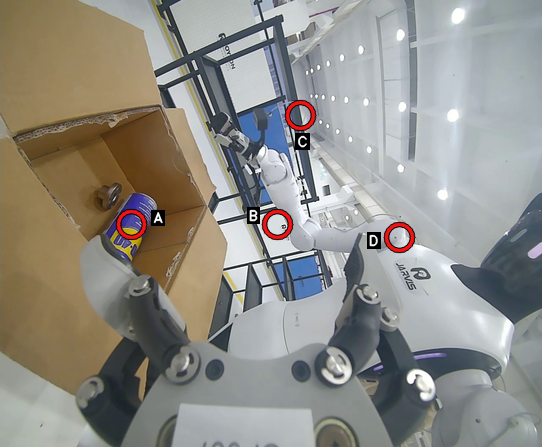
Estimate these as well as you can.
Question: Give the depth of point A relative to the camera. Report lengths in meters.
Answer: 0.371 metres

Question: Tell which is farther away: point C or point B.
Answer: Point B

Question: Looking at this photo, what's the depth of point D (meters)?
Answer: 0.538 metres

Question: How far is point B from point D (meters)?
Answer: 3.051 metres

